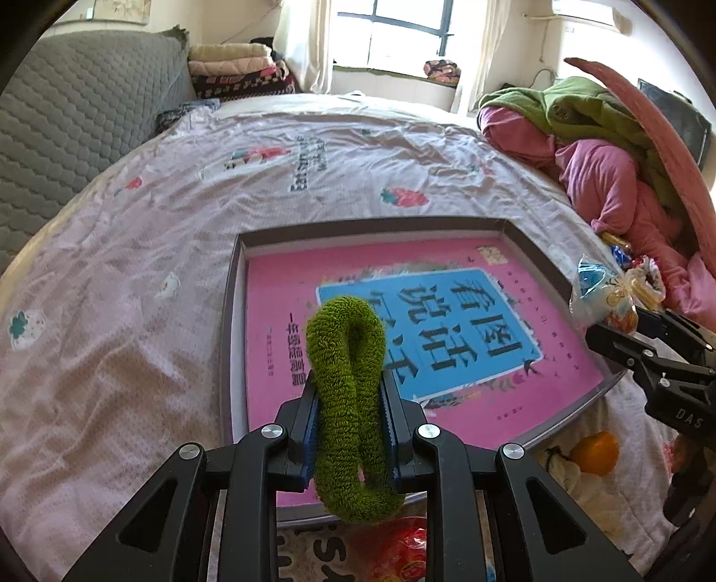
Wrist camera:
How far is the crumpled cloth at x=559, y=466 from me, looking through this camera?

Approximately 4.3 inches

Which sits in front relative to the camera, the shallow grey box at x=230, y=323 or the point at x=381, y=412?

The point at x=381, y=412

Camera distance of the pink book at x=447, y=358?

Approximately 7.4 inches

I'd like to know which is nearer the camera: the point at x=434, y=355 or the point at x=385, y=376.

The point at x=385, y=376

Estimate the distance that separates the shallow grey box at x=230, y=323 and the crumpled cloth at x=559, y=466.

Approximately 9.1 inches

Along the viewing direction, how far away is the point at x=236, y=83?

Approximately 44.2 inches

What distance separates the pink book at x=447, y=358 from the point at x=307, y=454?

Approximately 5.5 inches

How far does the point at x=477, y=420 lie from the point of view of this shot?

Approximately 6.1 inches

